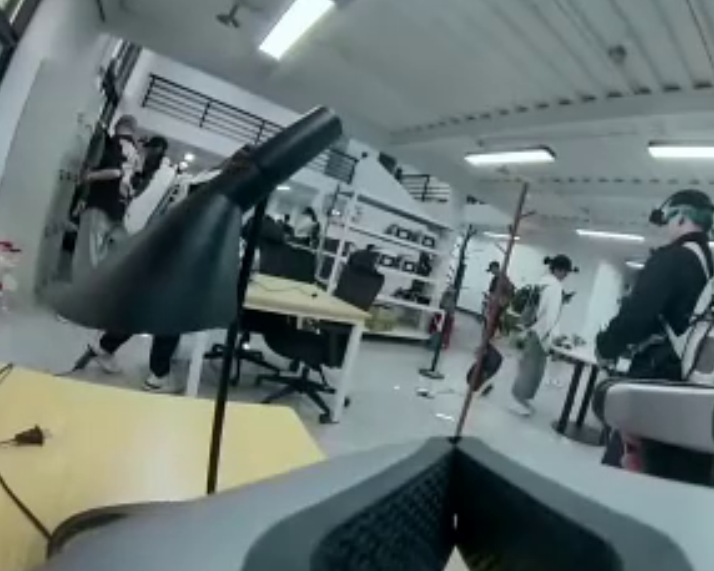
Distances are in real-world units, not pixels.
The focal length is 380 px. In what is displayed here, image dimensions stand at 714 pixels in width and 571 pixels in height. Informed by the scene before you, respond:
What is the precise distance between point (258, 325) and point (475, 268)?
334.6 centimetres

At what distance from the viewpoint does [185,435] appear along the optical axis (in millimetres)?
647

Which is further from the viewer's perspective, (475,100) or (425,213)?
(425,213)

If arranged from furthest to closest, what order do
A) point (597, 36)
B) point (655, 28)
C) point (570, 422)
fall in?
1. point (570, 422)
2. point (597, 36)
3. point (655, 28)

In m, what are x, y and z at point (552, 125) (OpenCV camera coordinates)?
(1.689, -1.427, 2.832)

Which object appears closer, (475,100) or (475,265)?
(475,100)

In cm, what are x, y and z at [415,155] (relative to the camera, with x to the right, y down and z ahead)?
(72.5, -170.0, 469.3)

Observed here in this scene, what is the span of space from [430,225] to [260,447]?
14.087ft

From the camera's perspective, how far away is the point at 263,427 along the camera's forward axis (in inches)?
29.44

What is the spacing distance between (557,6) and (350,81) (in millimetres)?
2419

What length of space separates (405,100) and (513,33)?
177.8 cm

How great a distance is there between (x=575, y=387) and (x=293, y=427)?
3.019 metres

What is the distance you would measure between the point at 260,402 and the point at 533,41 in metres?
3.014

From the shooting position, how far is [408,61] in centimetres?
295.3

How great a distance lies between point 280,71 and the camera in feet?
12.196

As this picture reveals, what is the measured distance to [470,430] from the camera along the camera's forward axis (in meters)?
2.740

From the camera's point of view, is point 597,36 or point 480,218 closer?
point 597,36

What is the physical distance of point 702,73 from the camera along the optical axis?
1.580 m

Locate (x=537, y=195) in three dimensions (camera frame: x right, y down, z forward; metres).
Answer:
(2.477, -1.250, 4.693)

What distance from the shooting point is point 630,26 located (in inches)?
60.85

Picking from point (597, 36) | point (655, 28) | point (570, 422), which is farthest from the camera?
point (570, 422)

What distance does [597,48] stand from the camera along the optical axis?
1.873m

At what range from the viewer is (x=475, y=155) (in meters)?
3.841
